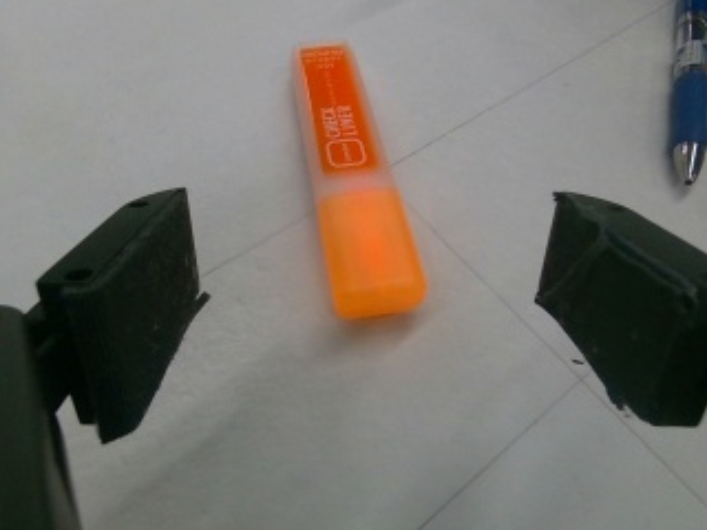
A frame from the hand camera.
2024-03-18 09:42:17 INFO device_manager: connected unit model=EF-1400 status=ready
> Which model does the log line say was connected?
The connected model is EF-1400.
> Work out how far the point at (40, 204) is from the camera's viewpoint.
15.8 cm
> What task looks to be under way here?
Picking up the orange highlighter.
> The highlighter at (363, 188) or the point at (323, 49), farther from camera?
the point at (323, 49)
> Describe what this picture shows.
An orange highlighter lies on a white surface between two dark gripper fingers, with part of a blue pen at the top right.
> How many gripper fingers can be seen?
Two gripper fingers can be seen.
